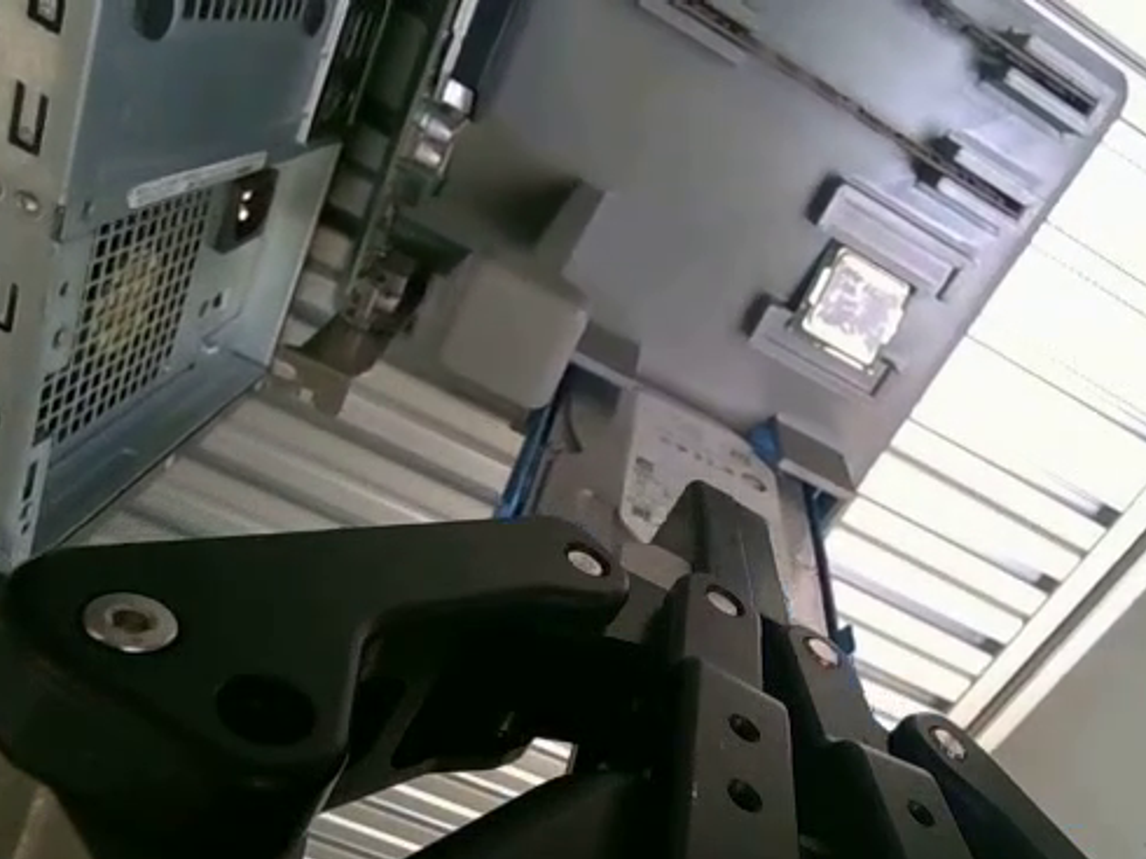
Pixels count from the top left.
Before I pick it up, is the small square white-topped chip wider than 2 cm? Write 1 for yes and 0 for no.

1

